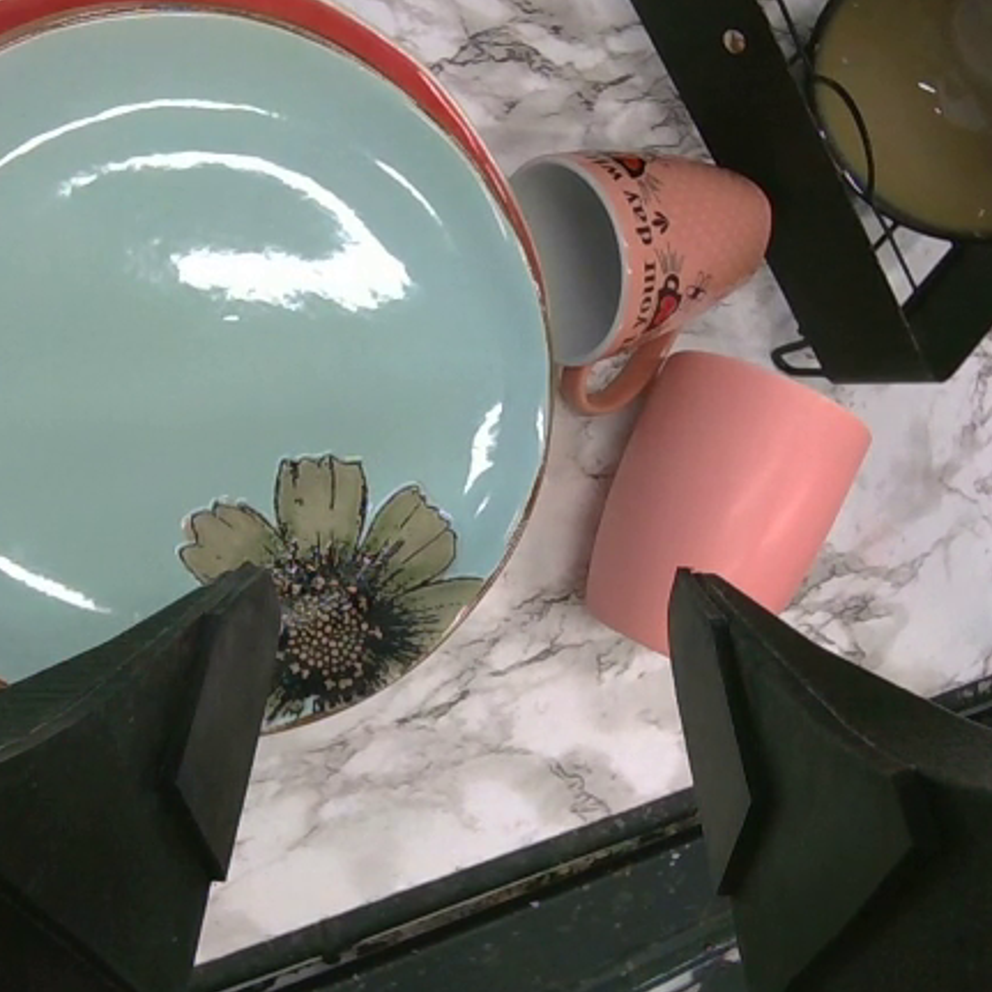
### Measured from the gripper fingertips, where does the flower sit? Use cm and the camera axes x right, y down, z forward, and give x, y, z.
(-3.8, 2.0, 13.2)

